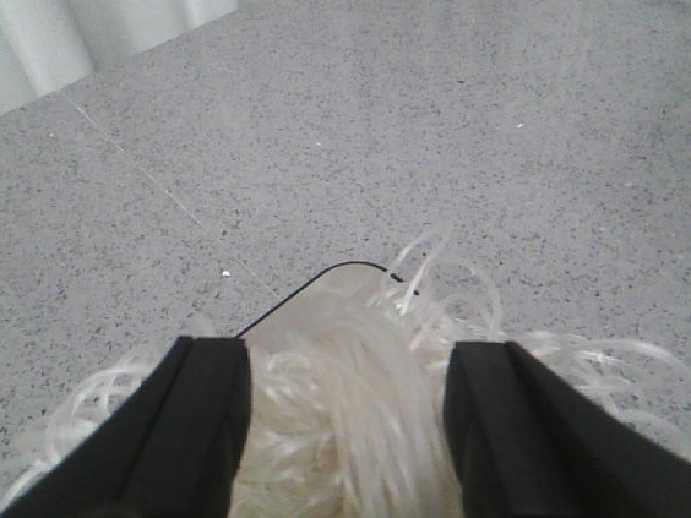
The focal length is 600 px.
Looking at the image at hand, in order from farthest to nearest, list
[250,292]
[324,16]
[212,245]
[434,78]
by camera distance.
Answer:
1. [324,16]
2. [434,78]
3. [212,245]
4. [250,292]

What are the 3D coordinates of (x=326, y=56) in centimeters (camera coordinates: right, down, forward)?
(-1.4, -14.9, 43.9)

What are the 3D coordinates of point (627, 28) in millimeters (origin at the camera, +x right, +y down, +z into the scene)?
(204, -167, 431)

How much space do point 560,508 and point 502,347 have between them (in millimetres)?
38

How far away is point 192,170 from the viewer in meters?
0.362

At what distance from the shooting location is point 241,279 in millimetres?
301

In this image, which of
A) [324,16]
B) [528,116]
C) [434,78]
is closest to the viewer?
[528,116]

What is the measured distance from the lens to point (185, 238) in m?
0.324

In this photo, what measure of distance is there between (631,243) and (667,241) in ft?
0.055

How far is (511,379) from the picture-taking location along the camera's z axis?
0.102m

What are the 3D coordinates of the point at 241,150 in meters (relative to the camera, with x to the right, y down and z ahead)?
(-0.064, -0.068, 0.372)

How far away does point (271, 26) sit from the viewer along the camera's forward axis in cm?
47.6

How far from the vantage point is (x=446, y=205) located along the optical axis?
325mm

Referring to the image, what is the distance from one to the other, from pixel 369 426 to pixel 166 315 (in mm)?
174

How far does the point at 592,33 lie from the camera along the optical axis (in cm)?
43.1

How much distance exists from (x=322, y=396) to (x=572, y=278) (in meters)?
0.178

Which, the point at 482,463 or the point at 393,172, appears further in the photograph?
the point at 393,172

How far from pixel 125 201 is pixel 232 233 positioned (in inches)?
2.88

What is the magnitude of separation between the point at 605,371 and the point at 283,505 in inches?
6.44

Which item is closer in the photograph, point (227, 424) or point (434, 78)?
point (227, 424)

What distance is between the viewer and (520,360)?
0.340ft

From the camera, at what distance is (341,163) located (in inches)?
14.00

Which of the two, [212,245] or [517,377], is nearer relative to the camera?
[517,377]
